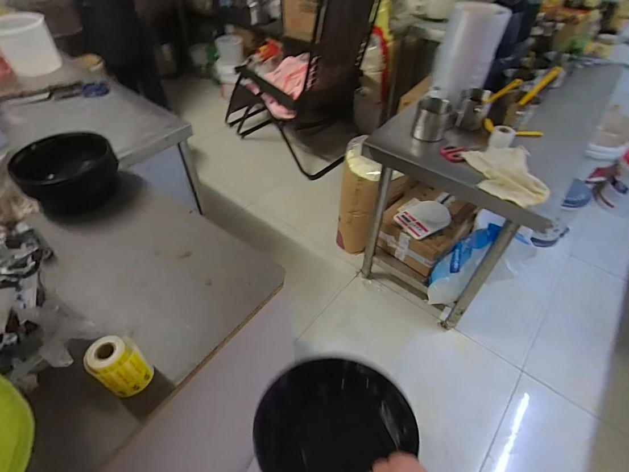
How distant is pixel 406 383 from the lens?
5.367ft

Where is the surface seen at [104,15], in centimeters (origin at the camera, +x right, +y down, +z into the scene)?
(-130.8, -137.6, 216.4)

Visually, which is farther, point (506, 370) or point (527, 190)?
point (506, 370)

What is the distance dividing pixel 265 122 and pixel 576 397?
216.6 cm

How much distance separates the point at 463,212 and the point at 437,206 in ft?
0.467

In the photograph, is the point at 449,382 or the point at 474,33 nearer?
the point at 474,33

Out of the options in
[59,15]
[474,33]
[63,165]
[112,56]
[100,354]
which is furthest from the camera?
[112,56]

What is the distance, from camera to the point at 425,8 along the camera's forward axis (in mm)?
2047

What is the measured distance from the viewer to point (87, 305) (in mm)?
701

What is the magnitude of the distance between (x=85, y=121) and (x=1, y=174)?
34.7cm

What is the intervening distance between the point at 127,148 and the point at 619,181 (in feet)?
7.931

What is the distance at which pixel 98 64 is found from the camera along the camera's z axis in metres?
2.315

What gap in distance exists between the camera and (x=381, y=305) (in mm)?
1691

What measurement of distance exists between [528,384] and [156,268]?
145.7cm

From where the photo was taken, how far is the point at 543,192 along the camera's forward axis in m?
0.944

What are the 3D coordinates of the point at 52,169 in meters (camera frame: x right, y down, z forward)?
(-0.669, -0.171, 0.888)

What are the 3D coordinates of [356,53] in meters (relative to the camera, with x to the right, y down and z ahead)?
(0.250, -1.095, 2.081)

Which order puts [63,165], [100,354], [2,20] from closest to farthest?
1. [100,354]
2. [63,165]
3. [2,20]

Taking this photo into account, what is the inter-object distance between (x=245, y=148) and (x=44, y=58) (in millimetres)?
1230

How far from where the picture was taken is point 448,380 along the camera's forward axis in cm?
154.3

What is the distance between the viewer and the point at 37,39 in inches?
56.68

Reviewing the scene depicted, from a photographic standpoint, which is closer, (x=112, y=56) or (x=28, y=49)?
(x=28, y=49)

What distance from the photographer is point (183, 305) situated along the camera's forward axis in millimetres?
716
